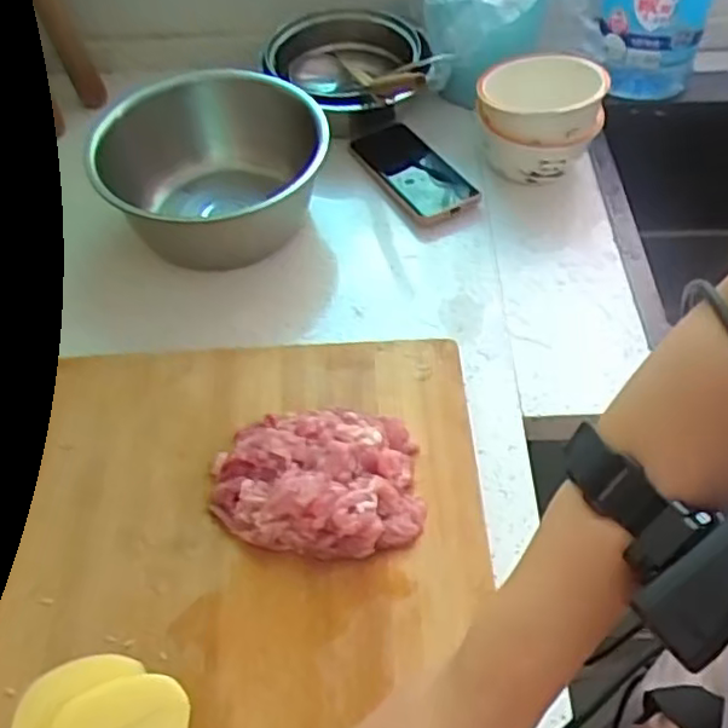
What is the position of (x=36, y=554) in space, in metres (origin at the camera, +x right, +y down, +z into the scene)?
(-0.239, 0.139, 0.538)

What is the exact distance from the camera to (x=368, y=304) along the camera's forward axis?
2.293 feet

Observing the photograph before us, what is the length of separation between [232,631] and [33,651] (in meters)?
0.134

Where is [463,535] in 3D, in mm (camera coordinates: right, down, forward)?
(73, 125, 537)

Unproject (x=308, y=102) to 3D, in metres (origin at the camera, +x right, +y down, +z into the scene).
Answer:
(-0.055, -0.261, 0.735)

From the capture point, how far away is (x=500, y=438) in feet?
2.016

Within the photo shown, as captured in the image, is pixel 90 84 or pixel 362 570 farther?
pixel 90 84

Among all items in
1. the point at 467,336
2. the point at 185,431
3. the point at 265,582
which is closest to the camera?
the point at 265,582

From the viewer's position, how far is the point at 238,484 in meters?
0.547

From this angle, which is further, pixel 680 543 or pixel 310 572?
pixel 310 572

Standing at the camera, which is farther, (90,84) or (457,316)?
(90,84)

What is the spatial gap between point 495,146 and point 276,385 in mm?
339

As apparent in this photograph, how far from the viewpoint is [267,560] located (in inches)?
20.82

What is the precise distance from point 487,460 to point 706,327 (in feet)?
0.994

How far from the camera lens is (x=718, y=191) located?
3.108 feet

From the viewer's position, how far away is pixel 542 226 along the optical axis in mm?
755

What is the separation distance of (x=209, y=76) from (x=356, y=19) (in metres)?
0.216

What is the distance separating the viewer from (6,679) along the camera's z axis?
1.589 ft

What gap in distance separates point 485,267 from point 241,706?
45.0cm

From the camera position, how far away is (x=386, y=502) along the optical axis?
535 mm

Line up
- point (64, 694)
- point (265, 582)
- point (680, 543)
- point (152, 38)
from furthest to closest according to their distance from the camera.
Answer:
point (152, 38) → point (265, 582) → point (64, 694) → point (680, 543)

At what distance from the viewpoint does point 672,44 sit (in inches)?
31.05

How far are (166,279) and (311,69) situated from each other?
0.321m
